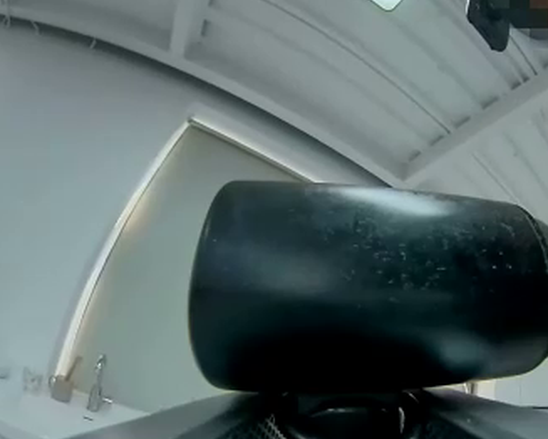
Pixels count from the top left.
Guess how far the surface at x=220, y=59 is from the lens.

Around 176.6 centimetres.

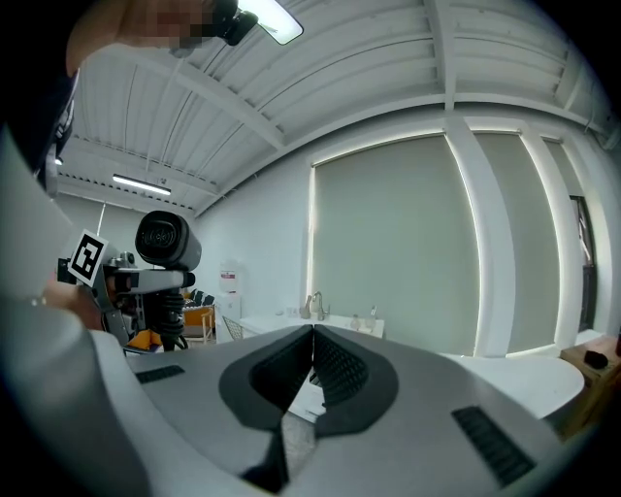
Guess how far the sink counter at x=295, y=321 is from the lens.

Around 121.5 centimetres.

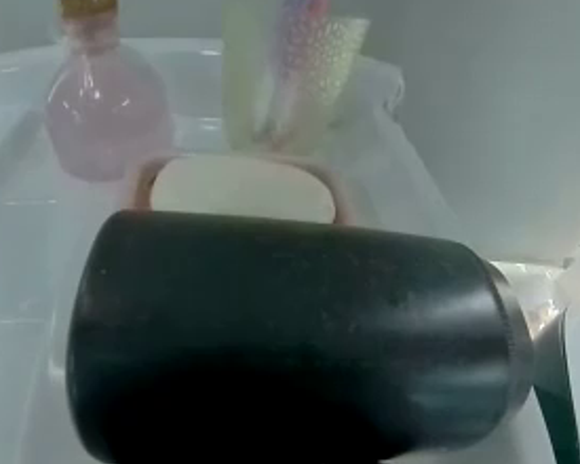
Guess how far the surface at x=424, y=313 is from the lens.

Around 8.1 centimetres.

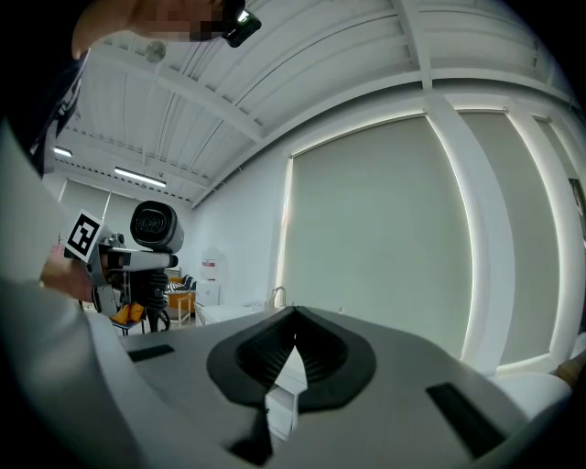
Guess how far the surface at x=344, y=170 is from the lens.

Around 122.9 centimetres.

